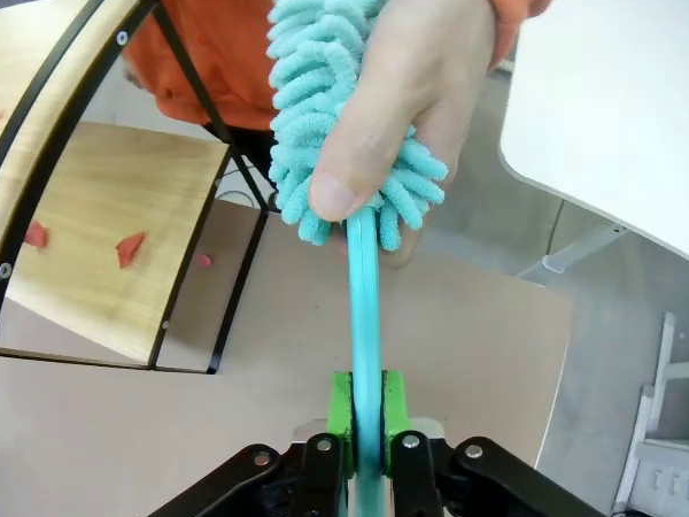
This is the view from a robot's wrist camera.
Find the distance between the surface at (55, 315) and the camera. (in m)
0.308

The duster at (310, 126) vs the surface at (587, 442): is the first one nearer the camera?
yes

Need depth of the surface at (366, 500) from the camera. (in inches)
4.6

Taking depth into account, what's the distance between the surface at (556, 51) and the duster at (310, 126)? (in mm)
649

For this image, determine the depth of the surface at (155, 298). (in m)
0.310

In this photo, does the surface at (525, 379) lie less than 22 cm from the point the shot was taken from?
no

